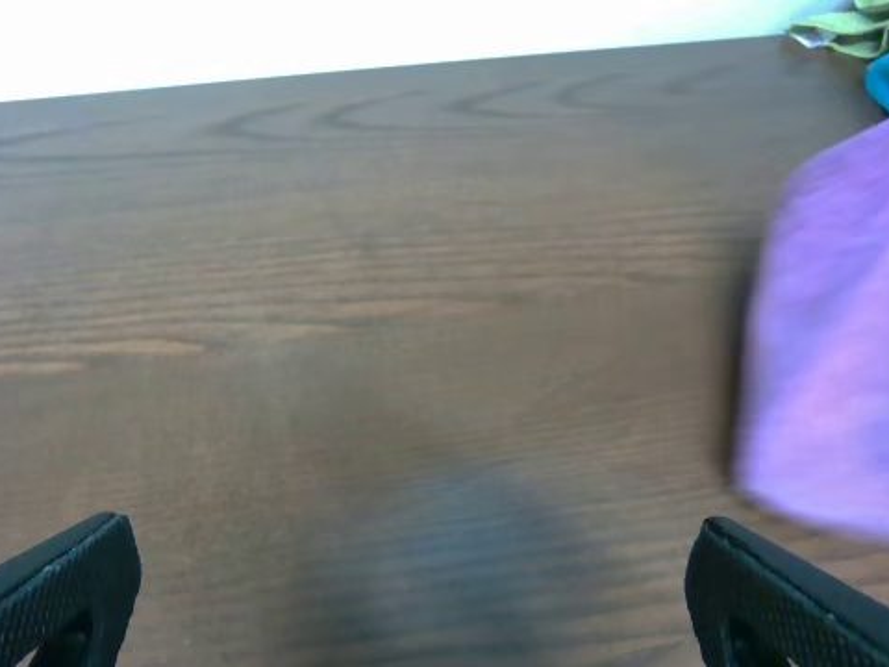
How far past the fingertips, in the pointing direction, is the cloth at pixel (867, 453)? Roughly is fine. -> Roughly 13 centimeters.
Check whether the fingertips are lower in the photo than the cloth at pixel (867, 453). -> Yes.
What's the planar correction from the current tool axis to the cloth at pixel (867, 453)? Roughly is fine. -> It's 19 centimeters right and 8 centimeters down.
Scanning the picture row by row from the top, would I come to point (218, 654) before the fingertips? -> No.
